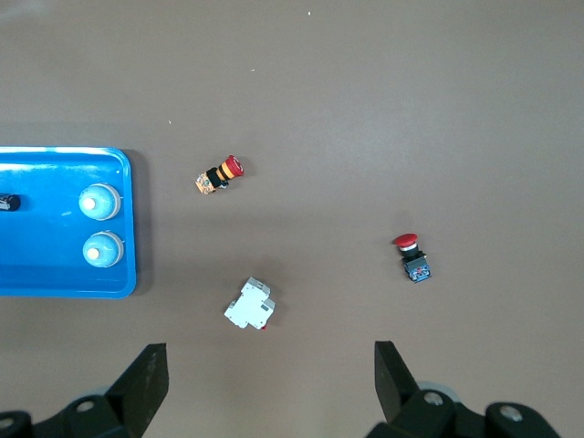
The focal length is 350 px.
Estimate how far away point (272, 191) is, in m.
0.612
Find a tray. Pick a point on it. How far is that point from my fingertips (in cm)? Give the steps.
Where the fingertips would meet: pixel (270, 349), depth ≈ 16.4 cm
Tray: pixel (43, 264), depth ≈ 64.7 cm
Ahead = object depth − fingertip depth = 64.7 − 16.4 = 48.3 cm
Right of the fingertips ≈ -45.3 cm
Down from the fingertips ≈ 2.1 cm
Total distance = √(ahead² + right² + down²) = √(48.3² + (-45.3)² + 2.1²) = 66.3 cm
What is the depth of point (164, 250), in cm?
63.6
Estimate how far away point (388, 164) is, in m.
0.597
